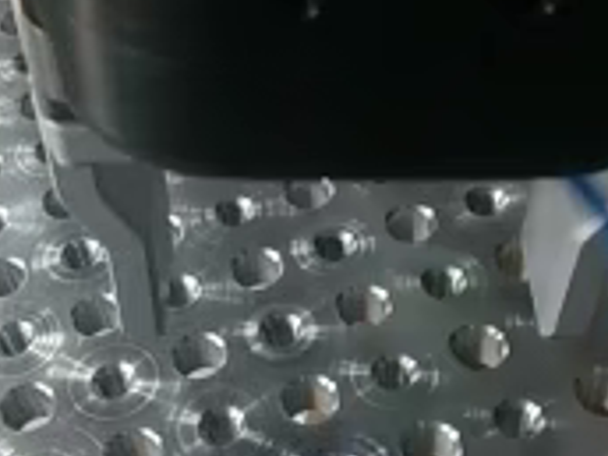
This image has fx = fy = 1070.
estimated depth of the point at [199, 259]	18.7 centimetres.
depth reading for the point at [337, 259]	18.5 centimetres.
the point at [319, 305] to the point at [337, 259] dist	1.0 centimetres.
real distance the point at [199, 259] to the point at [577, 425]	6.9 centimetres.
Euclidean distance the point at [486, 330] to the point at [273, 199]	4.6 centimetres.
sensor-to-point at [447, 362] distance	17.0 centimetres.
